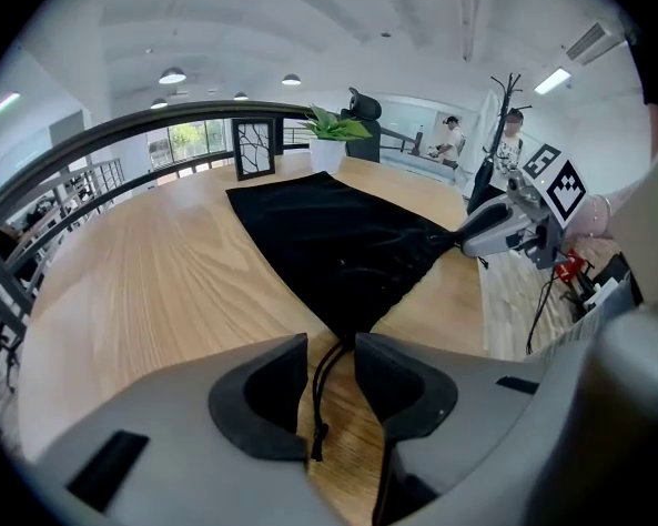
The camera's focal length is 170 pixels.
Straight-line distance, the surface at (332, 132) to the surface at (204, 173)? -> 422 millimeters
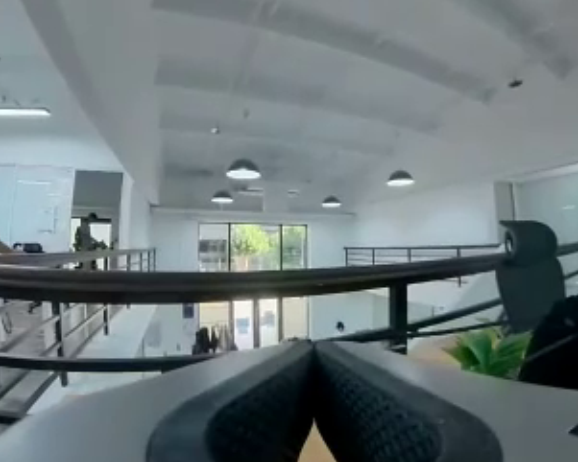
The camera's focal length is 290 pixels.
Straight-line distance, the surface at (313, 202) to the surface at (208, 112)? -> 3356 millimeters
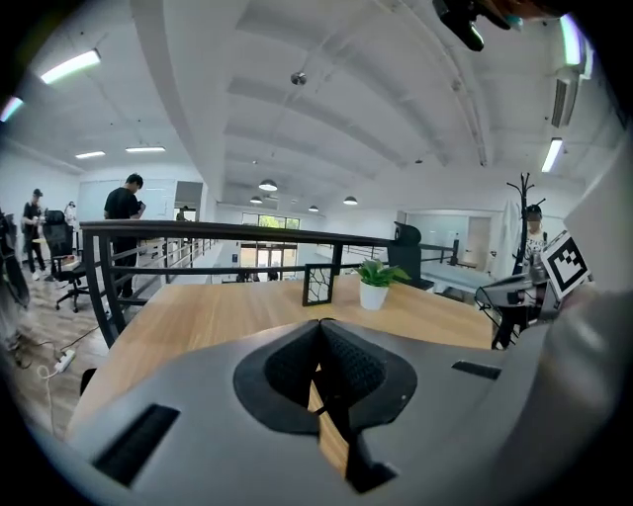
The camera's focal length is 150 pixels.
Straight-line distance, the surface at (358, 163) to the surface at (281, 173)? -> 2852 millimeters
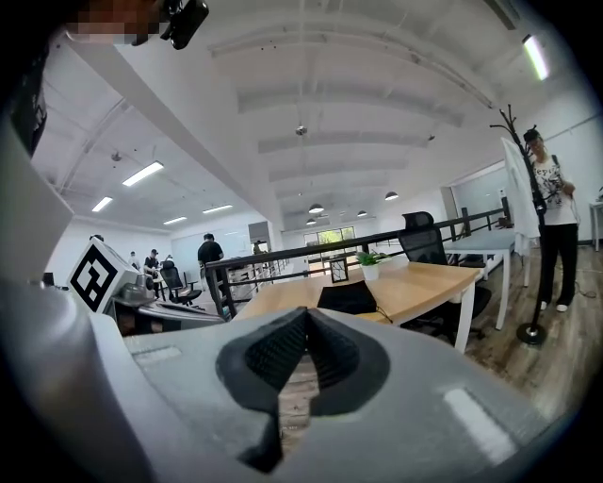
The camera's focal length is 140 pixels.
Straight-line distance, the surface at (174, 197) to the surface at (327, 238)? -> 6576 millimeters
